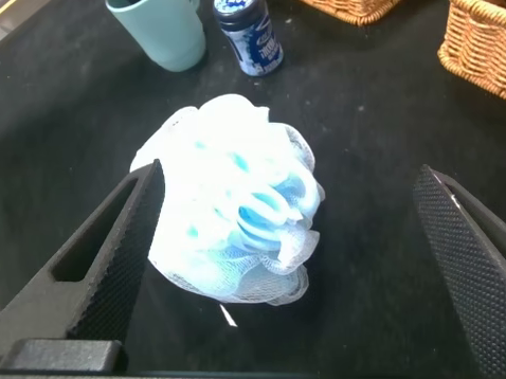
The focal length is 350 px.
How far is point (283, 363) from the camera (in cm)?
23.8
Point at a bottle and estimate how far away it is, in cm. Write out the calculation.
Location: (248, 44)
Opposite edges: (229, 40), (271, 25)
Span in pixels = √((271 − 229)² + (40 − 25)²) = 45 px
Physical span ≈ 4.3 cm
Depth = focal length × physical span ÷ span in pixels = 350 × 4.3 ÷ 45 = 33.4 cm
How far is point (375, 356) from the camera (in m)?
0.22
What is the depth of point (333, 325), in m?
0.24
